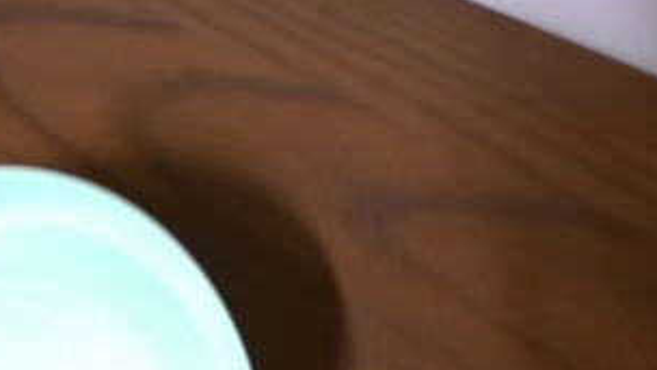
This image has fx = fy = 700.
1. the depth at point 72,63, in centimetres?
30.0 cm or so.
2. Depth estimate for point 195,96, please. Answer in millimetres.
293 mm, roughly.
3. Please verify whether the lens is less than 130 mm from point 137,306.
No.
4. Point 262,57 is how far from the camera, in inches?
Close to 11.7 in.
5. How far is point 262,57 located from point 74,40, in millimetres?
About 82 mm.
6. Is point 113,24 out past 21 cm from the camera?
Yes.
